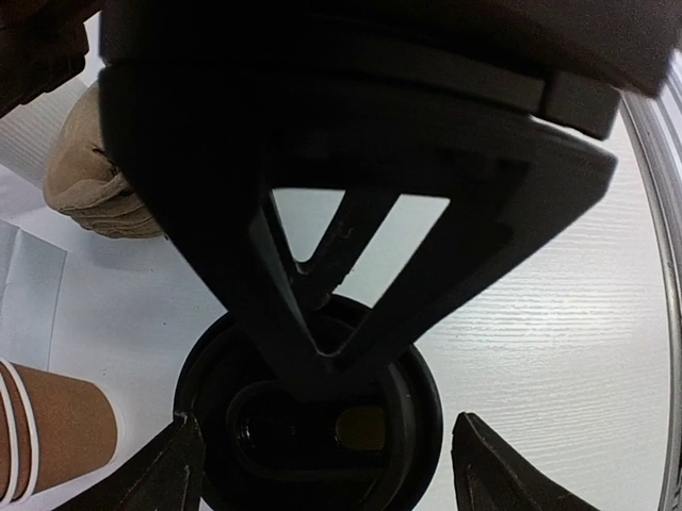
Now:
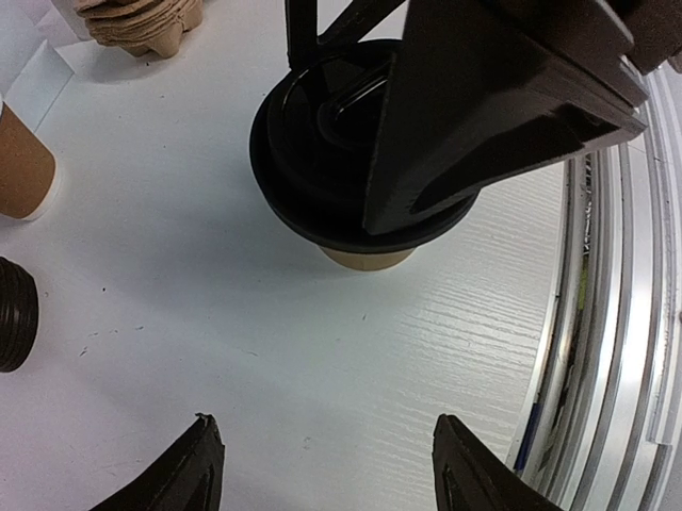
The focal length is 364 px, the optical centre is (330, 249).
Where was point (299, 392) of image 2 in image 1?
out of view
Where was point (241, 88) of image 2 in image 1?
hidden
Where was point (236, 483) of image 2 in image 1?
out of view
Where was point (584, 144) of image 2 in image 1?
moved
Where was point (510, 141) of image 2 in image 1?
moved
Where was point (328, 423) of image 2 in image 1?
out of view
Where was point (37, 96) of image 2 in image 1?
[37, 300]
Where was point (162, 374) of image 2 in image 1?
out of view
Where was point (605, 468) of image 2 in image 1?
out of view
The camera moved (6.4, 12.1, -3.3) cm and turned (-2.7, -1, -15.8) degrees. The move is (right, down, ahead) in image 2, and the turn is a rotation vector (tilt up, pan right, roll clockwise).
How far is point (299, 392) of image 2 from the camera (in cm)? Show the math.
In image 1: out of view, so can't triangulate
Depth by eye ≈ 18.7 cm
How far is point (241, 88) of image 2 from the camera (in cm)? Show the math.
In image 1: hidden, so can't triangulate
Depth by eye ≈ 25.4 cm
